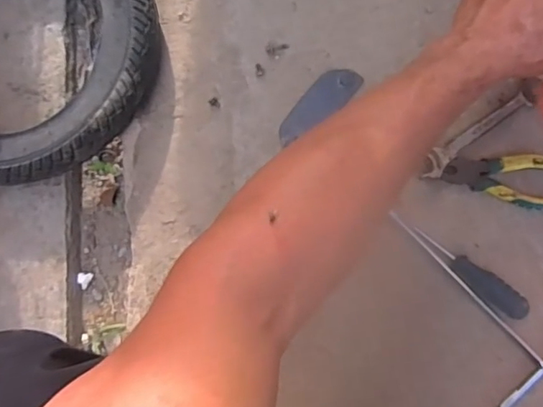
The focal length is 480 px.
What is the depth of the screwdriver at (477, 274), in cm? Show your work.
Edges: (416, 231), (526, 316)
Real span parallel to the image plane ≈ 16.2 cm
Apparent span = √((526 - 416)² + (316 - 231)²) = 139 px
Distance from the camera = focal length × real span / apparent span = 480 × 16.2 / 139 = 55.9 cm
